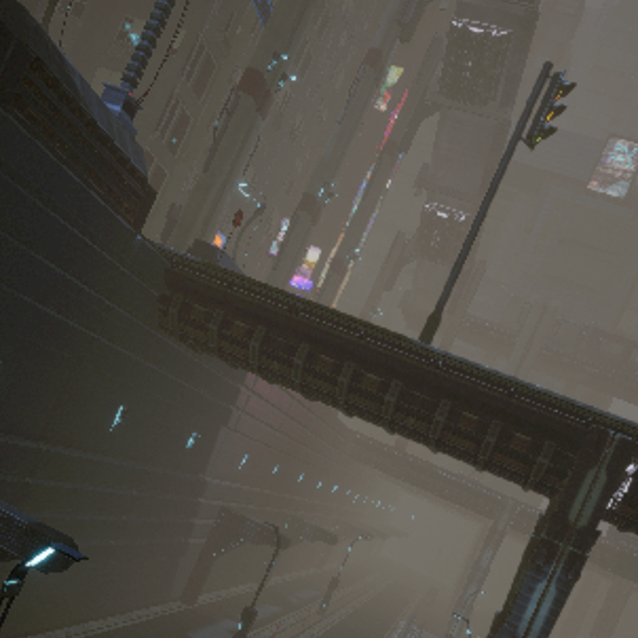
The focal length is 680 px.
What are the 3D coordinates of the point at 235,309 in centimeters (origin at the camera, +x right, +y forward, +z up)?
(-232, 1899, 15)

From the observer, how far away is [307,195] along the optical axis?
132 feet

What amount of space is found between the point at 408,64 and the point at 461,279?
20.8 m

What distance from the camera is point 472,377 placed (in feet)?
58.4

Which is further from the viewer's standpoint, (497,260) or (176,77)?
(497,260)

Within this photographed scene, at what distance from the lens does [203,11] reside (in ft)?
114

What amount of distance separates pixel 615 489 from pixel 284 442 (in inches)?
858

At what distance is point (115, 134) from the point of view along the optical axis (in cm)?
1714

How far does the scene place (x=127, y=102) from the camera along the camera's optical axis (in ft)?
59.4

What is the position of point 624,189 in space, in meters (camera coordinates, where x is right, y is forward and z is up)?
(34.57, 82.75, 13.89)

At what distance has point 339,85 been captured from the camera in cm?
5622

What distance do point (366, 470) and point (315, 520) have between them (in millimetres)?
13959

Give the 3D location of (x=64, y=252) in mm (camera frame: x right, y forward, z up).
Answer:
(-5740, 15549, 1397)

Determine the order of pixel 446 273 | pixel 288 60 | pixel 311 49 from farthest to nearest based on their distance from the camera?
pixel 446 273, pixel 311 49, pixel 288 60

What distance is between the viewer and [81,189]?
15509 millimetres

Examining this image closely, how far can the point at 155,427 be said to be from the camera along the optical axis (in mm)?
22431

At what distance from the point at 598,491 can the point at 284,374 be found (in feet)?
28.1

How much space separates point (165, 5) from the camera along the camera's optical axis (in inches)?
739

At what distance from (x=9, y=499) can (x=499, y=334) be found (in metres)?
55.3

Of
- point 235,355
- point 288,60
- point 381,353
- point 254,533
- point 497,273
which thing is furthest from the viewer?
point 497,273

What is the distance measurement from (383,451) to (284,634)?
2187 centimetres

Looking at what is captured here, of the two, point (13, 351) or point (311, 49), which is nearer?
point (13, 351)

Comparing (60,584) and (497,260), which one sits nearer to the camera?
(60,584)
